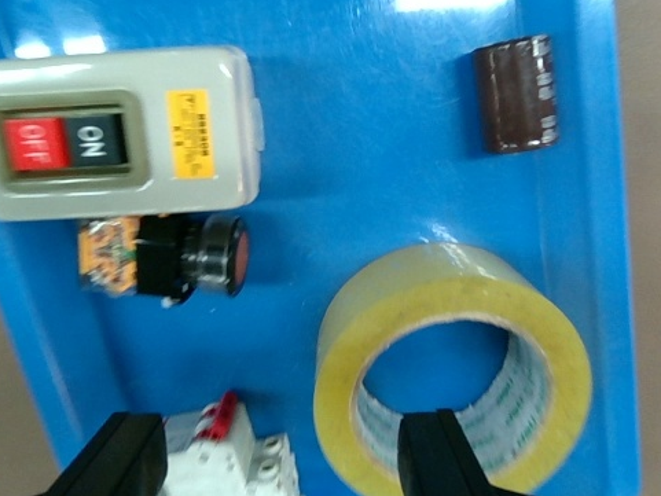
Q1. Distance of the blue tray at (353, 110) relative to the black push button at (183, 257) in inches? No need to be exact. Number only.
A1. 4

Q2. Would you say the black push button at (183, 257) or the white-grey switch box at (106, 138) is farther from the camera?
A2. black push button

Q3. Looking at this photo, what's the depth of the surface at (25, 305) in inches? No need to be exact. Number only.
A3. 9

Q4. What is the depth value of the surface at (325, 327) in inches? No need to be exact. Number only.
A4. 10

Q5. Estimate depth: the blue tray at (353, 110). [inches] No need to be exact. Number only.
A5. 9

Q6. How far is the white-grey switch box at (106, 138) to the white circuit breaker at (237, 488) in inches? No need to be exact. Number only.
A6. 6

Q7. What's the 3D distance the surface at (325, 327) to the surface at (122, 4) in inches? No need to be exact. Number only.
A7. 6

Q8. Estimate how far the surface at (379, 70) lies from the surface at (576, 248) in the physical scene. [inches] No need to be exact. Number only.
A8. 4

